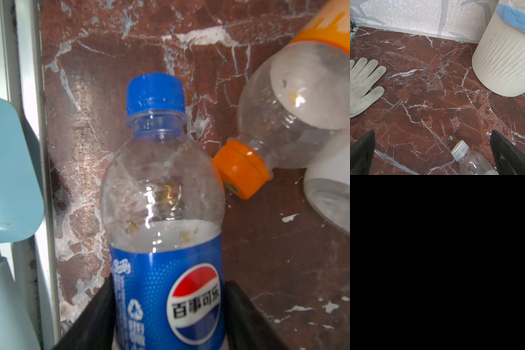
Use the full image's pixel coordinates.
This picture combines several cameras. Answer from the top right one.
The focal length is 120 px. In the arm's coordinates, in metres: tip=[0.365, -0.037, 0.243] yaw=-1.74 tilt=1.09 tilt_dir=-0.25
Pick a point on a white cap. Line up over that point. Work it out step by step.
White cap: at (459, 148)
Going straight down, the gripper lands at: (418, 153)
Offset right in the image ≈ 0.090 m
Offset up in the image ≈ 0.006 m
Image right, in the arm's axes = (cos(yaw), sin(yaw)) = (cos(-1.74), sin(-1.74)) = (-0.168, -0.986)
Image up, in the arm's axes = (-sin(yaw), cos(yaw)) = (0.986, -0.168)
Move = offset right × image right + offset up × image up = 0.090 × (-0.168, -0.986) + 0.006 × (0.986, -0.168) = (-0.009, -0.090) m
Goal = tip + move = (0.365, -0.037) + (-0.009, -0.090) = (0.356, -0.127) m
Length of the move = √((-0.009)² + (-0.090)²) = 0.090 m
Already lined up (within 0.02 m)? 0.090 ≥ 0.02, so no
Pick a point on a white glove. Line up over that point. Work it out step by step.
White glove: at (353, 85)
Going straight down, the gripper lands at: (418, 153)
Offset right in the image ≈ -0.196 m
Offset up in the image ≈ 0.155 m
Image right, in the arm's axes = (cos(yaw), sin(yaw)) = (cos(-1.74), sin(-1.74)) = (-0.168, -0.986)
Image up, in the arm's axes = (-sin(yaw), cos(yaw)) = (0.986, -0.168)
Move = offset right × image right + offset up × image up = -0.196 × (-0.168, -0.986) + 0.155 × (0.986, -0.168) = (0.186, 0.167) m
Goal = tip + move = (0.365, -0.037) + (0.186, 0.167) = (0.551, 0.130) m
Length of the move = √(0.186² + 0.167²) = 0.250 m
Already lined up (within 0.02 m)? 0.250 ≥ 0.02, so no
